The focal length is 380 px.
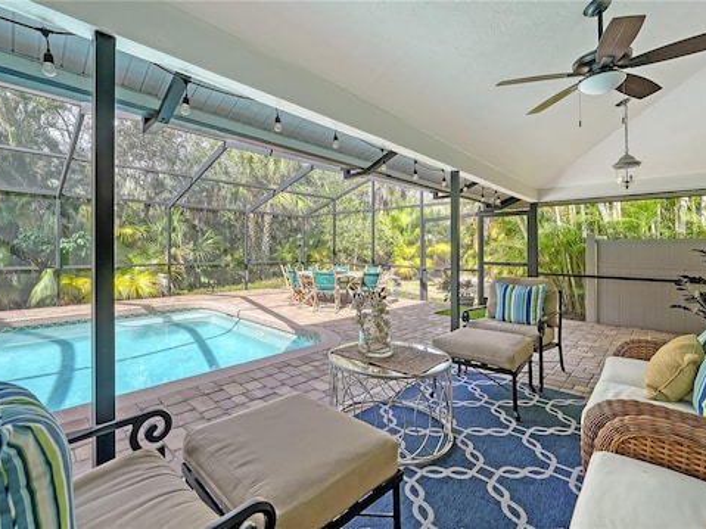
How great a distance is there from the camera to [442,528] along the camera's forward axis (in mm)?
1851

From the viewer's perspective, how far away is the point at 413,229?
977 centimetres

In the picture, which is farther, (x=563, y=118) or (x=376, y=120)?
(x=563, y=118)

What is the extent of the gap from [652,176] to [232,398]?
6.93 metres

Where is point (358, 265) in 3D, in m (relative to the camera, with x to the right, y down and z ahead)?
(0.11, 0.04, 10.58)

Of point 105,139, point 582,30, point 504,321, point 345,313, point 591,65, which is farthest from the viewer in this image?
point 345,313

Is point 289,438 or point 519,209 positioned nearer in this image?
point 289,438

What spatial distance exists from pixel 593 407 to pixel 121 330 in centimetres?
656

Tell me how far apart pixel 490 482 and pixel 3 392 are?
90.6 inches

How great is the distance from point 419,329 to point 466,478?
3813 millimetres

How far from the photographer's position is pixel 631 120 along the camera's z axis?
5.82m

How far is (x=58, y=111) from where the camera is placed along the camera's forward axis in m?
5.28

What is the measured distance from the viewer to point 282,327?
5999 millimetres

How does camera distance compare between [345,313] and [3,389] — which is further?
[345,313]

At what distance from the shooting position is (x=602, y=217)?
790 centimetres

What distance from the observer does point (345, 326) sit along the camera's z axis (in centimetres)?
607

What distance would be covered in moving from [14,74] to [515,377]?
13.6 ft

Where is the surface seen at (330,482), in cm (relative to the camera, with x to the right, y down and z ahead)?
(-8, 76, 132)

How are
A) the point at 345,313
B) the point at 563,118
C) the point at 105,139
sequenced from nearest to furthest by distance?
the point at 105,139 → the point at 563,118 → the point at 345,313

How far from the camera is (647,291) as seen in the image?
689 cm

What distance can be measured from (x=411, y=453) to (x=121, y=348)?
4733mm

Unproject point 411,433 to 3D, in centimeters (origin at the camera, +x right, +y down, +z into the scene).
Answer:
(40, 120, 274)

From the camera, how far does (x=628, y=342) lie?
10.1ft
